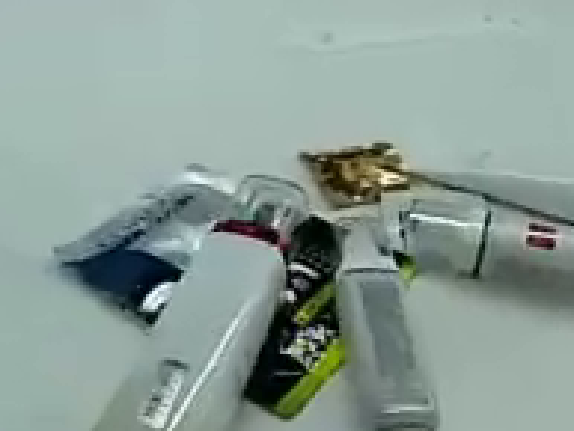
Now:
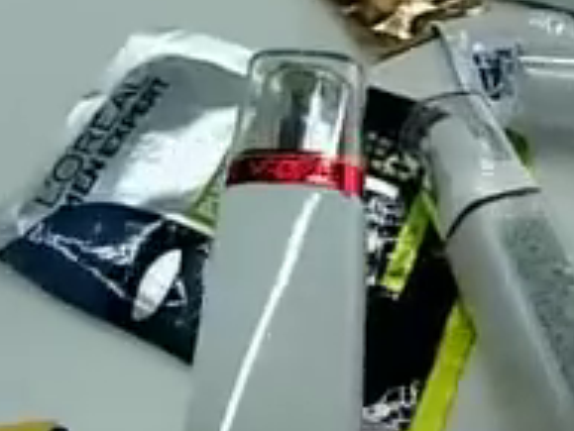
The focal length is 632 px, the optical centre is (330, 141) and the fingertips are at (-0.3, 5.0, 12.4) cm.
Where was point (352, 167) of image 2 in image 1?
[282, 240]
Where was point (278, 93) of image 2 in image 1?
[255, 205]
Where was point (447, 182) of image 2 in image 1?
[343, 268]
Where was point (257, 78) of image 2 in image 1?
[245, 196]
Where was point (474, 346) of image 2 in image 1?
[344, 360]
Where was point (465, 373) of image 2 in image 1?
[334, 375]
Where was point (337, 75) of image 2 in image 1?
[292, 198]
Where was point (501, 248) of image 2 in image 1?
[360, 293]
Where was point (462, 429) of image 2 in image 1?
[320, 404]
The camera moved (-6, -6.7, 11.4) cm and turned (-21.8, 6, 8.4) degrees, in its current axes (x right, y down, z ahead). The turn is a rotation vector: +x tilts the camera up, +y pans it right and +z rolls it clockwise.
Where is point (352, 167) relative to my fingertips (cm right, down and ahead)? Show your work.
Same point in image 1: (282, 240)
Lens distortion: small
Corrected for the turn = (282, 240) rotated by (21.8, -6, -8.4) degrees = (211, 8)
Disparity in y = 8 - 167 = -159 px
Pixels from centre = 8 - 141 = -133 px
Depth = (focal length * move down - pixels from centre * move ahead) / disparity = (632 * (-6.7) - (-133) * 11.4) / (-159) = (-4234.4 - (-1516.2)) / (-159) = -2718.2 / (-159) = 17.1 cm
Right of the camera = (x - centre x) * depth / focal length = (352 - 330) * 17.1 / 632 = 0.6 cm
Down from the camera = (y - centre y) * depth / focal length = (167 - 141) * 17.1 / 632 = 0.7 cm
Offset = (right, down, depth) - fingertips = (0.6, 0.7, 17.1) - (-0.3, 5.0, 12.4) = (0.9, -4.3, 4.7) cm
Between the fingers? no
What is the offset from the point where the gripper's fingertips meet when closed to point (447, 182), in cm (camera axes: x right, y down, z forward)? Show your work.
Same point in image 1: (343, 268)
Lens distortion: small
Corrected for the turn = (343, 268) rotated by (21.8, -6, -8.4) degrees = (277, 27)
Disparity in x = 277 - 447 = -170 px
Pixels from centre = 277 - 330 = -53 px
Depth = (focal length * move right - pixels from centre * move ahead) / disparity = (632 * (-6) - (-53) * 11.4) / (-170) = (-3792 - (-604.2)) / (-170) = -3187.8 / (-170) = 18.8 cm
Right of the camera = (x - centre x) * depth / focal length = (447 - 330) * 18.8 / 632 = 3.5 cm
Down from the camera = (y - centre y) * depth / focal length = (182 - 141) * 18.8 / 632 = 1.2 cm
Offset = (right, down, depth) - fingertips = (3.5, 1.2, 18.8) - (-0.3, 5.0, 12.4) = (3.8, -3.8, 6.4) cm
Between the fingers? no
